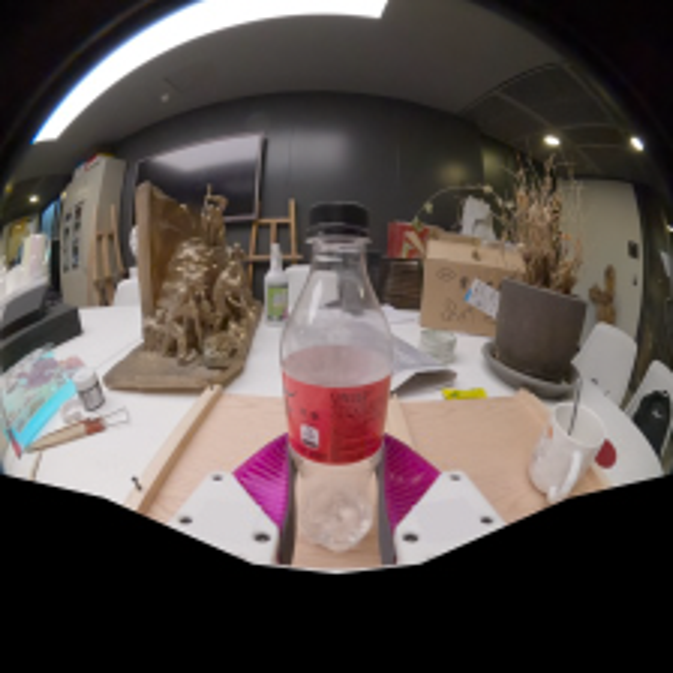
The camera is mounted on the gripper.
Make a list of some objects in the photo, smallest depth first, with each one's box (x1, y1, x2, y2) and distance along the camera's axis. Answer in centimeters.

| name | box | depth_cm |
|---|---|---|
| wooden board | [126, 391, 607, 568] | 28.6 |
| gray plant pot | [496, 279, 586, 382] | 37.4 |
| bronze sculpture | [105, 183, 261, 391] | 42.7 |
| green white bottle | [264, 243, 288, 324] | 68.7 |
| cardboard box | [421, 234, 523, 336] | 68.8 |
| white chair | [114, 276, 141, 306] | 141.2 |
| white chair | [285, 264, 309, 309] | 168.4 |
| wooden easel | [246, 198, 300, 285] | 213.2 |

